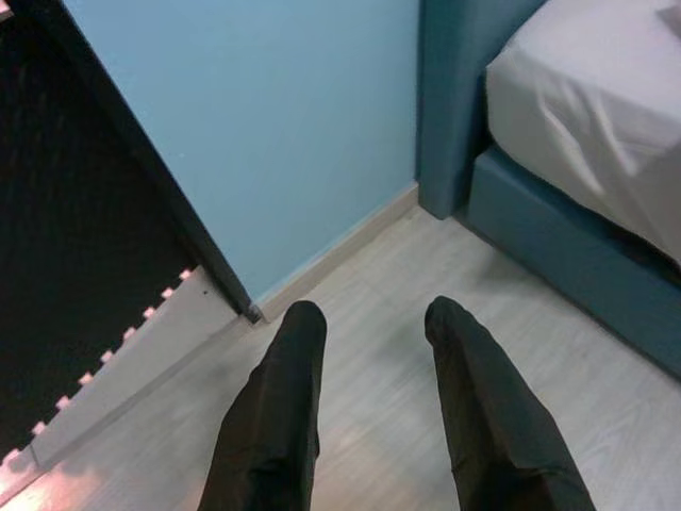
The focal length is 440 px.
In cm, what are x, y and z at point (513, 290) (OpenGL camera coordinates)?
(31.4, -6.2, -81.4)

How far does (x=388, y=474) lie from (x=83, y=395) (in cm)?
53.1

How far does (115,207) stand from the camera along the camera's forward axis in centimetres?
61.9

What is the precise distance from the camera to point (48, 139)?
0.504 meters

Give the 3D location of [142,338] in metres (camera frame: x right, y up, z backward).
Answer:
(-0.369, -0.149, -0.806)

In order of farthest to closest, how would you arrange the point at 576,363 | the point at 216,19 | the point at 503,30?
the point at 576,363 → the point at 503,30 → the point at 216,19

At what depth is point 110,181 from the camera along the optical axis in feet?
1.940

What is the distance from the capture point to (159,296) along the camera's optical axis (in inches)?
31.83

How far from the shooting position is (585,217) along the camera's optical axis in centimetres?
62.6

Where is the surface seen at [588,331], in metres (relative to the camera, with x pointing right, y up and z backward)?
(0.423, -0.129, -0.757)

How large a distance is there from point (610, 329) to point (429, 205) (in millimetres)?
390

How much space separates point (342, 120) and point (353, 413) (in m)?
0.454

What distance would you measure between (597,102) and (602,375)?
1.440ft

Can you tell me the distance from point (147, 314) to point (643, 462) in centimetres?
83.9

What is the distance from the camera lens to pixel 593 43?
0.566 metres

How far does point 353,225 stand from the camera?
0.821 m

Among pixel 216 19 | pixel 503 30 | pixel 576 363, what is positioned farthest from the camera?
pixel 576 363

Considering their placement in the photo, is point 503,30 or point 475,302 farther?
point 475,302

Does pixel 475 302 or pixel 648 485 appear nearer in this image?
pixel 648 485

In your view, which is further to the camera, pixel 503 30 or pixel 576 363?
pixel 576 363

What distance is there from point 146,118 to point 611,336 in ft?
2.530

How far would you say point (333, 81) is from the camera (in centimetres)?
57.7

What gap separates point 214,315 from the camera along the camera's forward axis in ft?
2.709
